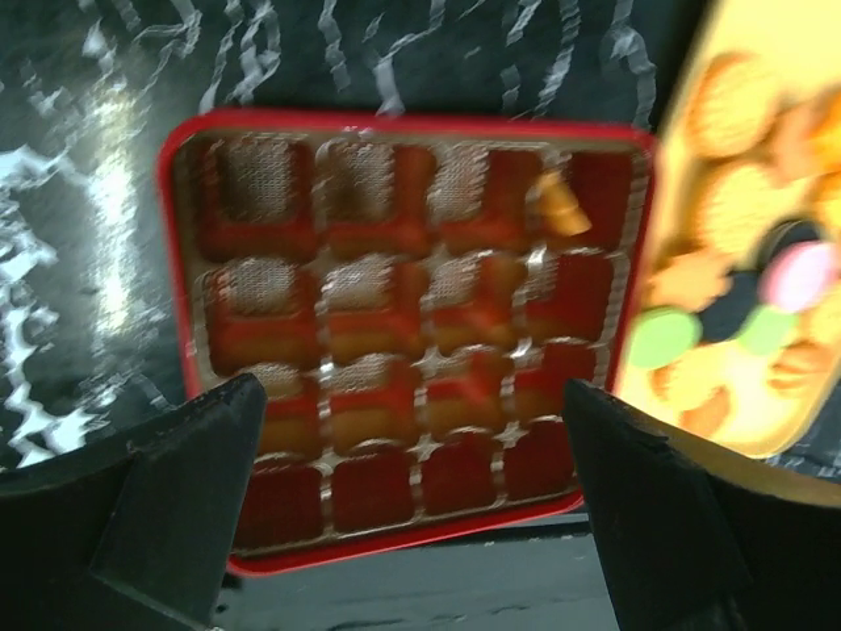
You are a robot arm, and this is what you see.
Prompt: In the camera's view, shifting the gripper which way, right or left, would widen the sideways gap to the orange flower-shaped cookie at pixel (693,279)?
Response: left

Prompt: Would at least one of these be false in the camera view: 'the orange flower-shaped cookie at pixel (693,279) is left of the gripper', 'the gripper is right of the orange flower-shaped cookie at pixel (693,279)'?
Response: yes

